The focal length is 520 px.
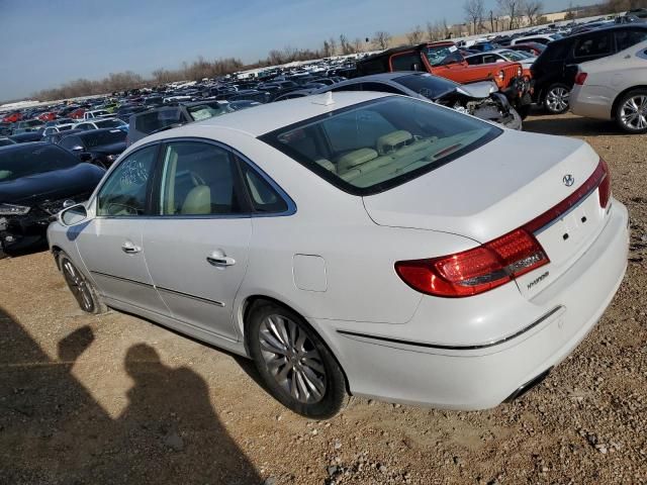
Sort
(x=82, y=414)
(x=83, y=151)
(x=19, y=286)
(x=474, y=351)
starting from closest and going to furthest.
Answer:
(x=474, y=351) < (x=82, y=414) < (x=19, y=286) < (x=83, y=151)

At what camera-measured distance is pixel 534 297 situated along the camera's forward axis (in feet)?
6.88

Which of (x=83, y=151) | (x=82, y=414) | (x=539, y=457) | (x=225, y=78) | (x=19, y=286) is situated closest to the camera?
(x=539, y=457)

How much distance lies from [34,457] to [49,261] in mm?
4166

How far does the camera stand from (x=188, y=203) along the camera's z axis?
3150 millimetres

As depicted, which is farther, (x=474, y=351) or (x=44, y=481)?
(x=44, y=481)

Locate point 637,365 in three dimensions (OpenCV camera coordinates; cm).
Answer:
(168, 66, 280)

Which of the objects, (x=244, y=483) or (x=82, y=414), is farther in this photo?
(x=82, y=414)

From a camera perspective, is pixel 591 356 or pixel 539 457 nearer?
pixel 539 457

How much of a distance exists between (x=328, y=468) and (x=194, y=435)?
84 centimetres

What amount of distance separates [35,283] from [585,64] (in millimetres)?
8171

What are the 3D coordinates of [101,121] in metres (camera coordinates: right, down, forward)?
(-9.50, -5.17, 22.44)

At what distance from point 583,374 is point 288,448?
162cm

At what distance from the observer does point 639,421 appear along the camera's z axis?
2.43m

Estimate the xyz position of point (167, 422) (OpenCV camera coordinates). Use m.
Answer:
(-0.91, 1.05, 3.05)

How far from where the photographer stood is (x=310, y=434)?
2754mm

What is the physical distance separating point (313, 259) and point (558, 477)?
1.40 metres

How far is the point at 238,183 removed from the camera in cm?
280

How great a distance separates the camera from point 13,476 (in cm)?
284

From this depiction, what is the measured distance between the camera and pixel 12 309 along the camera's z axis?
16.9ft

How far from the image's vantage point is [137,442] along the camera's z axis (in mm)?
2936

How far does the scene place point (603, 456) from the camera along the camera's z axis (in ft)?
7.50

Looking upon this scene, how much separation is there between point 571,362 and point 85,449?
2770 millimetres
